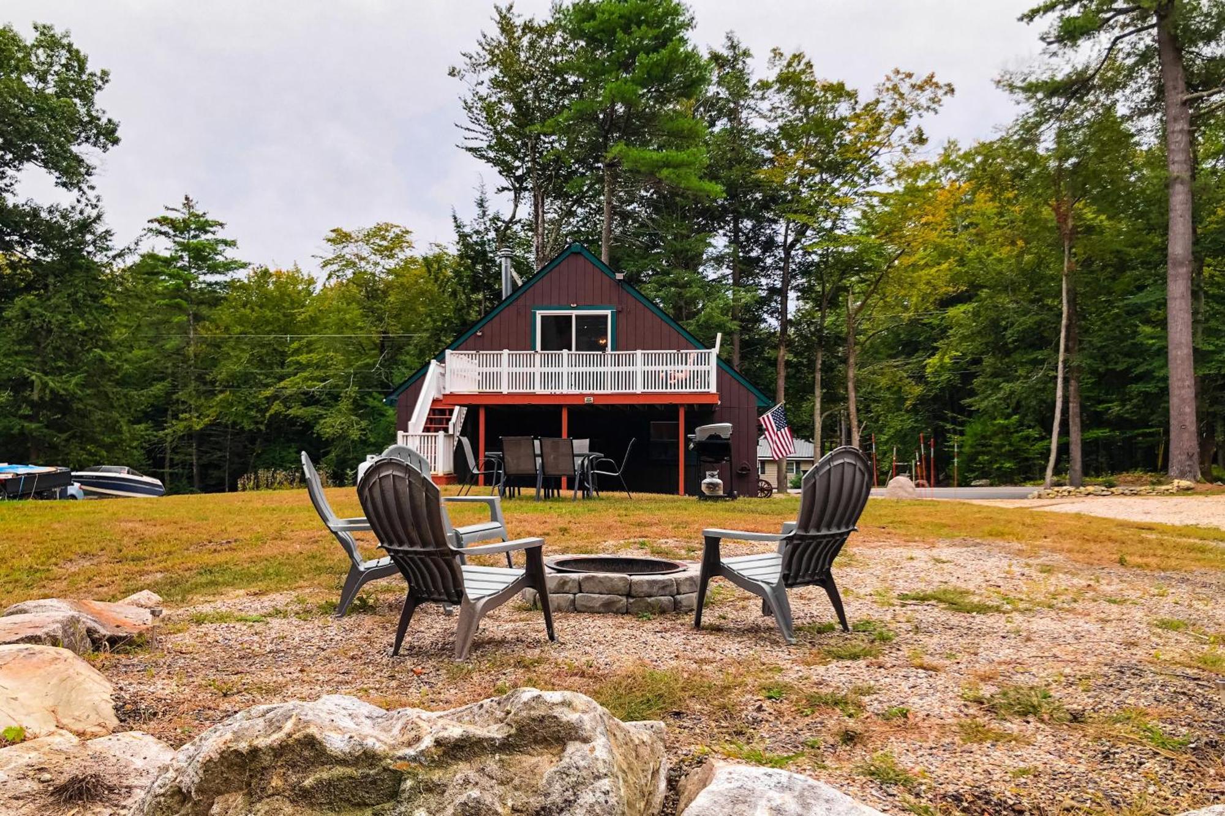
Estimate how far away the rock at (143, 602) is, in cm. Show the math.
Endpoints: (118, 601), (160, 616)
True size ≈ 27.5 cm
Apparent size = sqrt((160 - 118)^2 + (616 - 601)^2) = 45 px
Focal length ≈ 800 px
Depth = focal length * true size / apparent size = 800 * 27.5 / 45 = 488.9 cm
